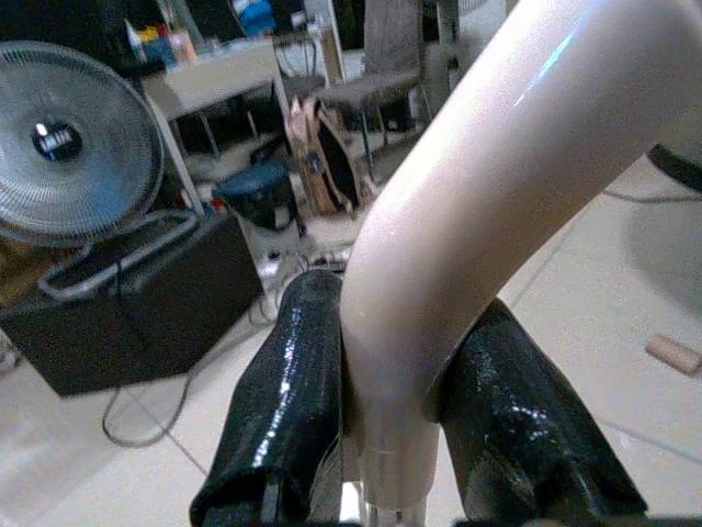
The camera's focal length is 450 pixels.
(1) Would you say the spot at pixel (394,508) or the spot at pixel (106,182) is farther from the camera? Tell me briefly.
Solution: Probably the spot at pixel (106,182).
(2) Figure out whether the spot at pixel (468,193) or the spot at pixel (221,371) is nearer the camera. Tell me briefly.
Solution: The closer one is the spot at pixel (468,193).
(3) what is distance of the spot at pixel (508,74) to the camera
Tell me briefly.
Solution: Approximately 5.7 centimetres.
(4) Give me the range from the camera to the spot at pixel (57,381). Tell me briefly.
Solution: It's about 109.5 centimetres away.
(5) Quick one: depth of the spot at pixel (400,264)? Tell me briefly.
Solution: I'd estimate 6.2 centimetres.
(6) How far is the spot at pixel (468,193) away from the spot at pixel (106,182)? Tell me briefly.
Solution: It comes to 111.9 centimetres.
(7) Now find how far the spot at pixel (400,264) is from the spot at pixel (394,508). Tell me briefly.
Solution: Straight line: 7.2 centimetres.
